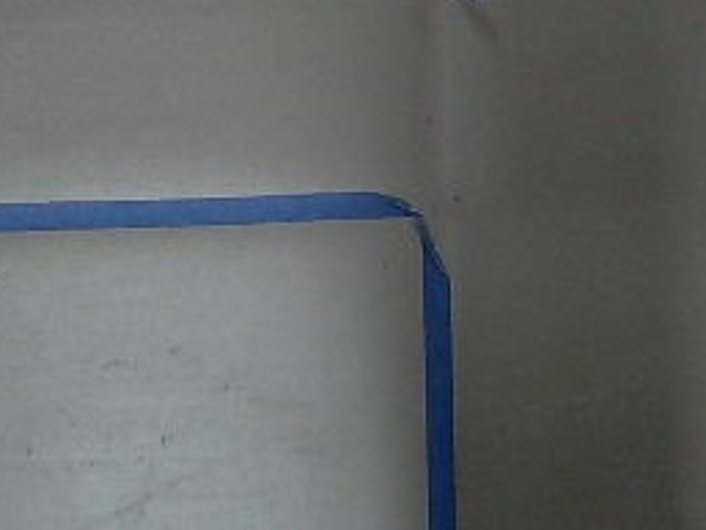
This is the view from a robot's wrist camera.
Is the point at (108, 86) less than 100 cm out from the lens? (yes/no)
Yes
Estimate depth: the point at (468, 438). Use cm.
Estimated at 46.8 cm.
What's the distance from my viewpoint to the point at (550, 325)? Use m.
It's roughly 0.462 m from the lens.
